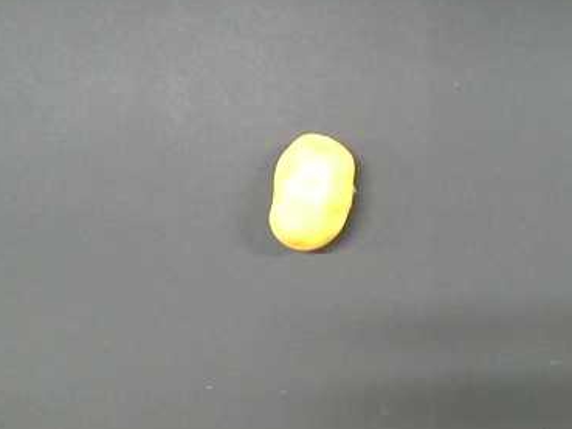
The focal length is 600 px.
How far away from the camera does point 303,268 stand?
528mm

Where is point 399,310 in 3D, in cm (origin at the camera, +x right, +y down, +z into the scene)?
(10.0, 8.5, 52.2)

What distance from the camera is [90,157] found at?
0.538 meters

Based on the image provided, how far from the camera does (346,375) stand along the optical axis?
1.740 feet

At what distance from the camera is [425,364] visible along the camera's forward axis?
1.716ft

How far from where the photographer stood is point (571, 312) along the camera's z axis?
0.508 m

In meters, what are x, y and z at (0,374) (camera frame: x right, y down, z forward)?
(-0.264, 0.149, 0.560)

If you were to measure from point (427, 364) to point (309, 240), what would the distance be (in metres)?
0.160

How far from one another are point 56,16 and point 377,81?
27.8 centimetres

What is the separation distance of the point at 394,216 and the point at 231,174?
14.5cm

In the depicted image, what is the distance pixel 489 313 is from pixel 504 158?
13.5 cm

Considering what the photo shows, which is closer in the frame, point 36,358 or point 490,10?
point 490,10

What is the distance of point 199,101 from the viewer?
1.727ft

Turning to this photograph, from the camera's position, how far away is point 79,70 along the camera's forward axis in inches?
21.01

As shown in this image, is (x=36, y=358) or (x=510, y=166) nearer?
(x=510, y=166)

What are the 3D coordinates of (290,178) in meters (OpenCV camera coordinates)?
(0.004, -0.028, 0.480)

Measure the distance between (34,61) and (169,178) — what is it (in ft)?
0.499

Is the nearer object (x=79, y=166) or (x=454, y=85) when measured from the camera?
(x=454, y=85)

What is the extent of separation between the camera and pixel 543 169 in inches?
19.78

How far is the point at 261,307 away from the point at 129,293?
0.391ft

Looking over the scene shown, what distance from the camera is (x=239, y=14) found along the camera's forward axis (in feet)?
1.700
